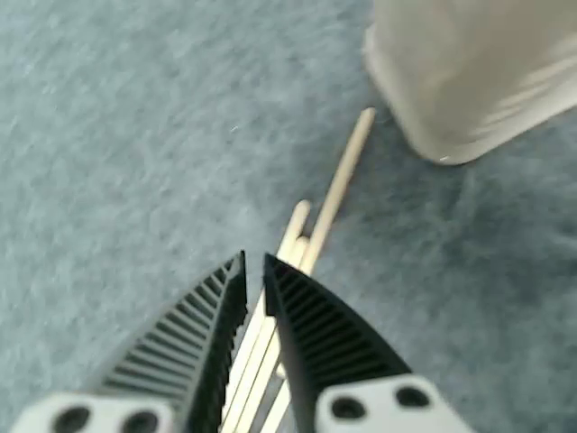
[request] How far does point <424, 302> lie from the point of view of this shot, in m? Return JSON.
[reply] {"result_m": 0.169}
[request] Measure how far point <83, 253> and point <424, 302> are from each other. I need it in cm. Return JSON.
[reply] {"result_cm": 17.0}
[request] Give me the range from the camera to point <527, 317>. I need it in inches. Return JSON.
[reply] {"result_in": 6.3}
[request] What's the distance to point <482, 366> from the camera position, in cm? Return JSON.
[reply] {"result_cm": 16.2}
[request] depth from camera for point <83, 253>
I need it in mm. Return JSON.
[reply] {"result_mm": 213}
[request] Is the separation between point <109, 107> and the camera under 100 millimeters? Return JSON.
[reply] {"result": false}
